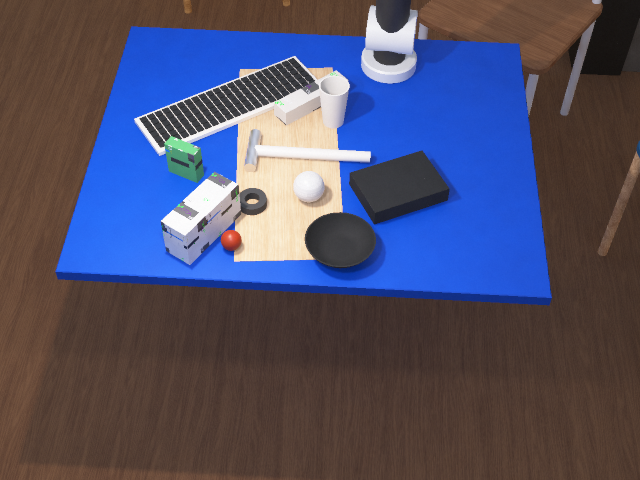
Question: camera distance: the spot at (468, 31) less than the box at (184, 159)?
Answer: nope

Question: Is the cup at (333, 100) nearer than 4 metres to the camera or not?
Answer: yep

Question: Taking 3 metres as the threshold, is the bowl at (340, 240) beyond it from the camera?
Answer: nope

